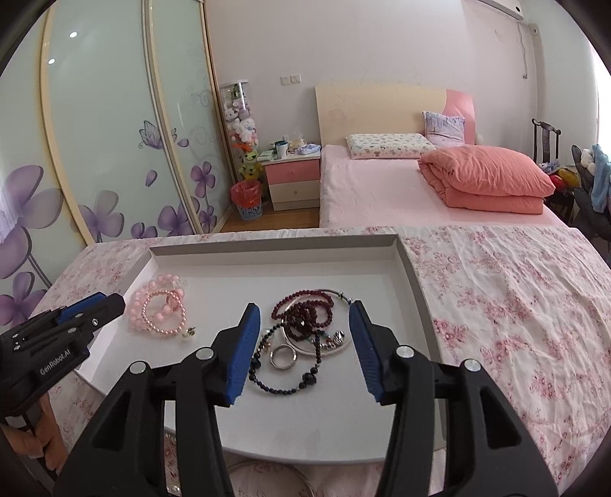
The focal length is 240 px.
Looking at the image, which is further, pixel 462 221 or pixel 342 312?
pixel 462 221

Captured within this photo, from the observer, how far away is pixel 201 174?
1.612 meters

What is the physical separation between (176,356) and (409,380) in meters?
0.205

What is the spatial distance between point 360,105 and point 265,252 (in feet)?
6.337

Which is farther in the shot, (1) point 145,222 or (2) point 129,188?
(1) point 145,222

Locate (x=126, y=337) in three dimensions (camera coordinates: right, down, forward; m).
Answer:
(-0.203, 0.101, 0.196)

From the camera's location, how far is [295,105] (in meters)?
1.800

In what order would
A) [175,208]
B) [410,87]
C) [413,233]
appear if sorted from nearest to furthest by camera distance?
1. [413,233]
2. [175,208]
3. [410,87]

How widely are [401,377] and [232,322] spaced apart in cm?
18.0

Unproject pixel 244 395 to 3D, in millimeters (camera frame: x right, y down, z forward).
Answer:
(-46, 112, 150)

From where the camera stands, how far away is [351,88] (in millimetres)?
1618

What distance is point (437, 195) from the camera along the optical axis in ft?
3.359

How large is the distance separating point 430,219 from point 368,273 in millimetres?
800

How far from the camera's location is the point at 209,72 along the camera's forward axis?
1546 millimetres

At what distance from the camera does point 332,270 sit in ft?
0.823

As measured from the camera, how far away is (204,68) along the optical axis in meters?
1.460

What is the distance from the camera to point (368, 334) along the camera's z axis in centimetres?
8.7
